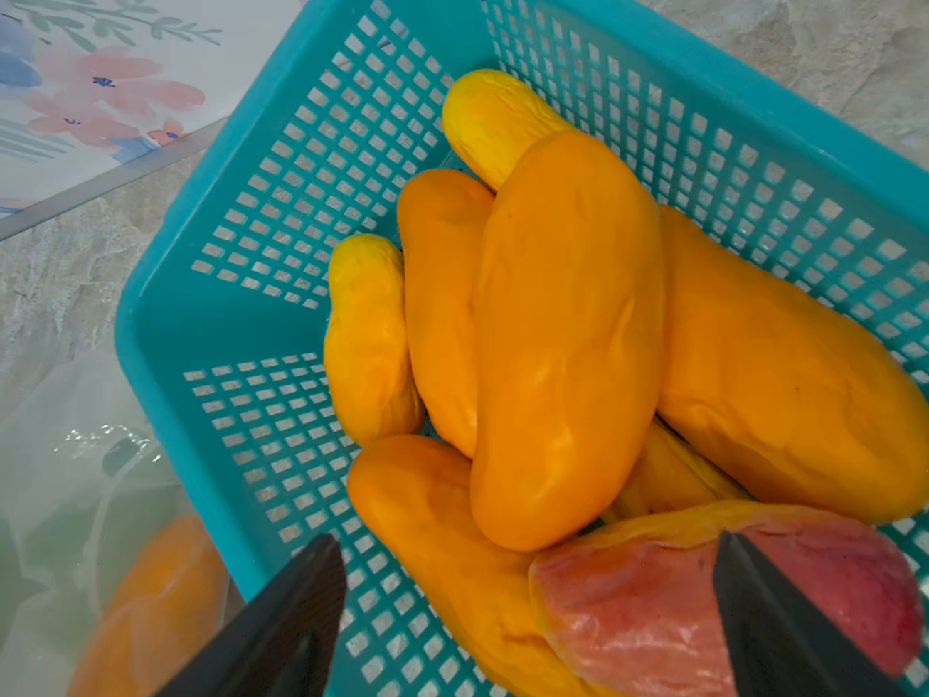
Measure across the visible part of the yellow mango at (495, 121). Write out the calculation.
Actual span ≈ 5.1 cm
Edge pixels: (459, 157), (531, 88)
Span in the image = √((531 - 459)² + (157 - 88)²) = 100 px
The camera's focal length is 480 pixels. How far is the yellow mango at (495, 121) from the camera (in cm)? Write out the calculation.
Depth = focal length · actual span / span in the image = 480 · 5.1 / 100 = 24.5 cm
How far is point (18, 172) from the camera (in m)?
0.448
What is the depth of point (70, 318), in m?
0.422
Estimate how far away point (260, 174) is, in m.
0.253
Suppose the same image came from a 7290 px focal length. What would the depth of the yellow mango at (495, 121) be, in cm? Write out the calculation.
Depth = focal length · actual span / span in the image = 7290 · 5.1 / 100 = 371.8 cm
